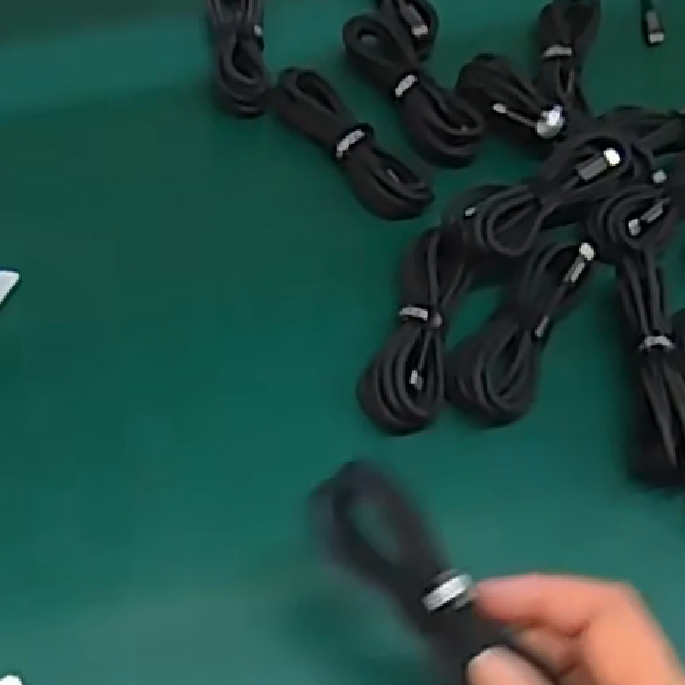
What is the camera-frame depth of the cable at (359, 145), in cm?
52.6
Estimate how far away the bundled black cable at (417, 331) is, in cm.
45.7
